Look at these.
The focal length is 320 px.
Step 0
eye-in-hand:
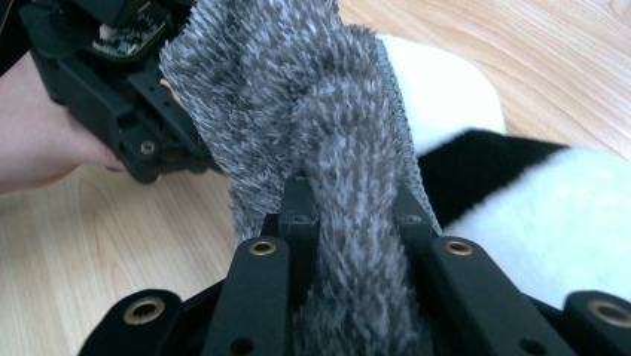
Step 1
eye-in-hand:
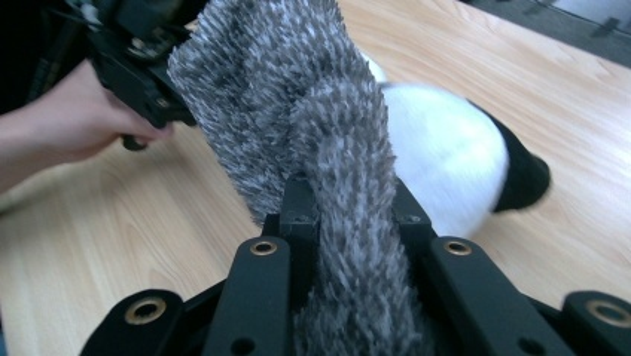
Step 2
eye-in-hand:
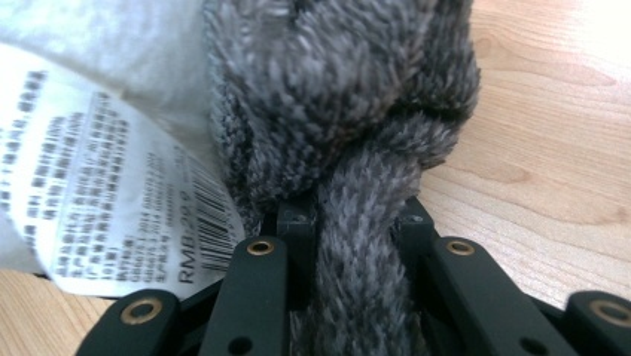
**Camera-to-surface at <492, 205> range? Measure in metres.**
0.133 metres

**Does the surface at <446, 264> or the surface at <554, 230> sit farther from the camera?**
the surface at <554, 230>

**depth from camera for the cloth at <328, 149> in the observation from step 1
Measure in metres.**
0.087 metres

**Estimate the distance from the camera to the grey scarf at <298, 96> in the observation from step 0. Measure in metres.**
0.099 metres

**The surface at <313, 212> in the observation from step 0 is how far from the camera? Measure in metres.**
0.081 metres

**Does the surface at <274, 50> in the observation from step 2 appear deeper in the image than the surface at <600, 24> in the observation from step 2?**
no

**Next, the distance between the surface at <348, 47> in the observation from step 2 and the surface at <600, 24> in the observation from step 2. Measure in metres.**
0.163 metres

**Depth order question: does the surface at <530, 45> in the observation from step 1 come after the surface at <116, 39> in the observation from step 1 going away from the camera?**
yes

